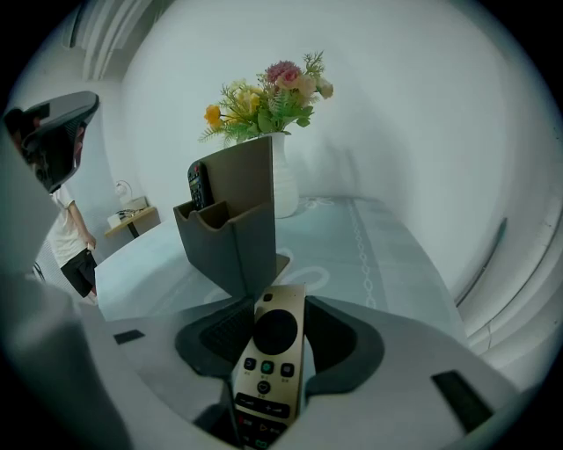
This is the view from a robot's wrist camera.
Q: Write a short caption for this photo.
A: Gripper holding a remote near a holder
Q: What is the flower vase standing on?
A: A table with a pale patterned covering
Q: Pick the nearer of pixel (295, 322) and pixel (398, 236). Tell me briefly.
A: Pixel (295, 322), by the look of it.
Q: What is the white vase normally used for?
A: Holding flowers
